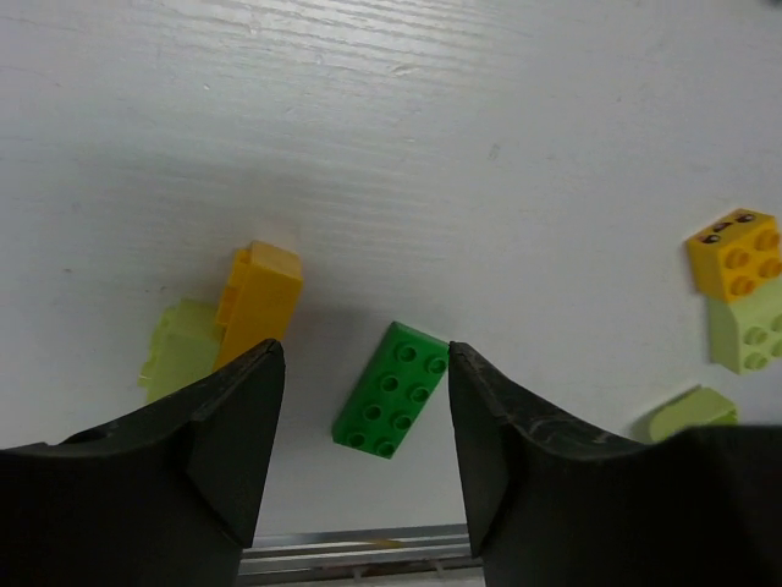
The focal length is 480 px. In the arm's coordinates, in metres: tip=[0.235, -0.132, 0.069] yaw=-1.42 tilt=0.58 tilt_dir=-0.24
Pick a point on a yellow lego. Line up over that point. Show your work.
Yellow lego: pixel (734, 253)
Spot straight below the gripper: (335, 289)
Gap right in the image: about 0.180 m
Gap up in the image: about 0.012 m
Image right, in the arm's axes = (cos(yaw), sin(yaw)) = (cos(-1.42), sin(-1.42)) = (0.150, -0.989)
Image up, in the arm's axes = (-sin(yaw), cos(yaw)) = (0.989, 0.150)
Move = gap right * image right + gap up * image up = 0.180 * (0.150, -0.989) + 0.012 * (0.989, 0.150) = (0.039, -0.176) m
New position = tip + move = (0.235, -0.132) + (0.039, -0.176) = (0.274, -0.308) m
Length of the move = sqrt(0.039^2 + (-0.176)^2) = 0.180 m
Already lined up (within 0.02 m)? 0.180 >= 0.02, so no
